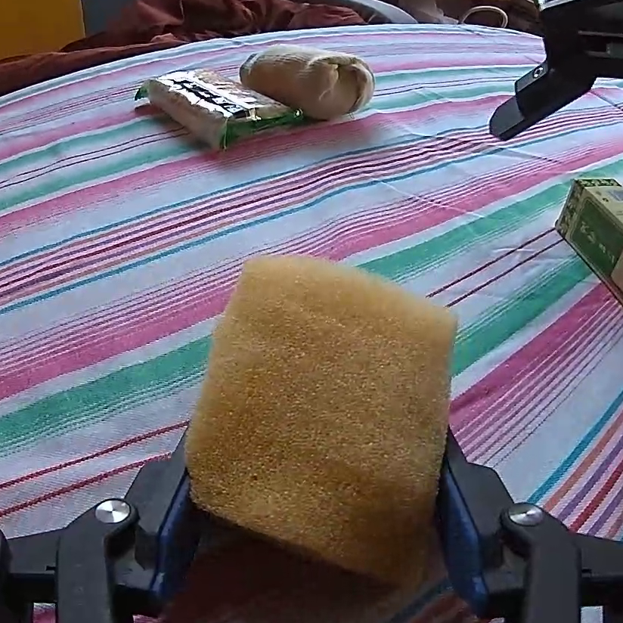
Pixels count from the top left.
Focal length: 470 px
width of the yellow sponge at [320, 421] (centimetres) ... 5
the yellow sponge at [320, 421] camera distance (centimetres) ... 9
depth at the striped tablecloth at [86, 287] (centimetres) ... 16
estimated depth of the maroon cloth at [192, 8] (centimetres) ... 52
